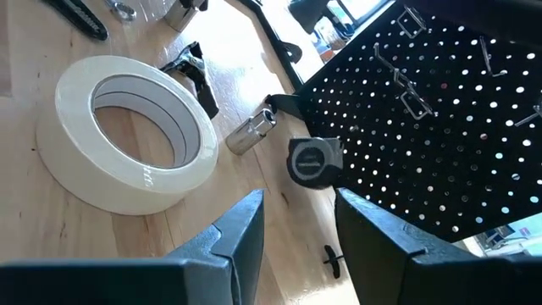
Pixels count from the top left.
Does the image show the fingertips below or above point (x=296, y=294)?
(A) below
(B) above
(B)
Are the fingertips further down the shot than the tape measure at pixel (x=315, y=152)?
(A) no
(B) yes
(B)
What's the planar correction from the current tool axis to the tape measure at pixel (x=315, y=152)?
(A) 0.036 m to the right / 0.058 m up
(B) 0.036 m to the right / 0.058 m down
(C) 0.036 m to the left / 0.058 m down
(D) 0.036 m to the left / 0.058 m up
(B)
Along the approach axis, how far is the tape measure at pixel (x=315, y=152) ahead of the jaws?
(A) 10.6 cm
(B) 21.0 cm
(B)
